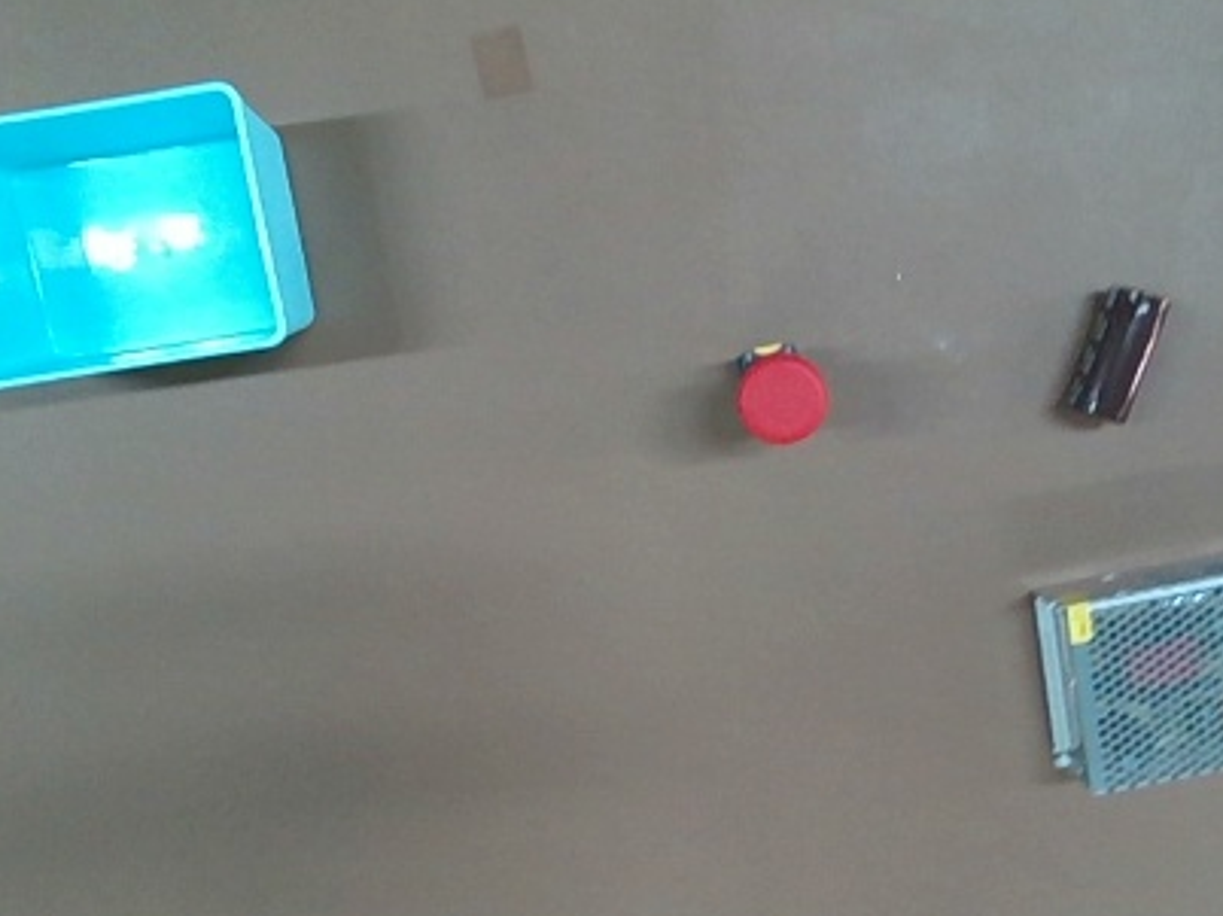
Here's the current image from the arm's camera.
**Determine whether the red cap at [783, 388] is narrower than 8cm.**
Yep

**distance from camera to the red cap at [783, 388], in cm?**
About 50.2cm.

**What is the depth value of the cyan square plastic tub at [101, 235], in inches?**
21.8in.

